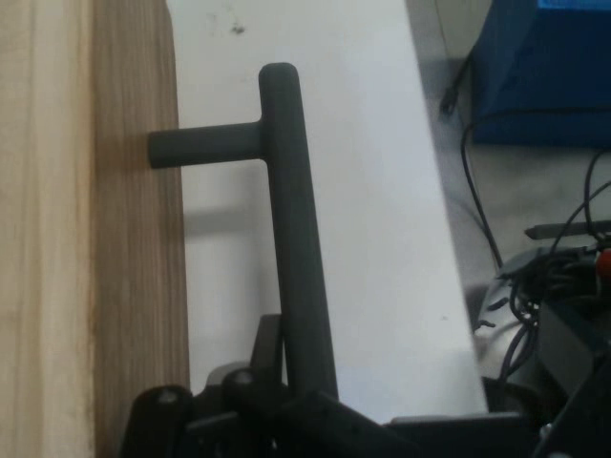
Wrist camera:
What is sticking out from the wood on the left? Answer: A dark bar handle
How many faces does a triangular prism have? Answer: Five
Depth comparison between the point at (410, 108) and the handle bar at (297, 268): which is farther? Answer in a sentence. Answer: The point at (410, 108), it's more distant.
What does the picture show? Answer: A dark bar handle is fixed to a wooden panel, with a black gripper below it and a blue object and cables on the right.
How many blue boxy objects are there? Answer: One
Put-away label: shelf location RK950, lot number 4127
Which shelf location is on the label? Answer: The shelf location is RK950.
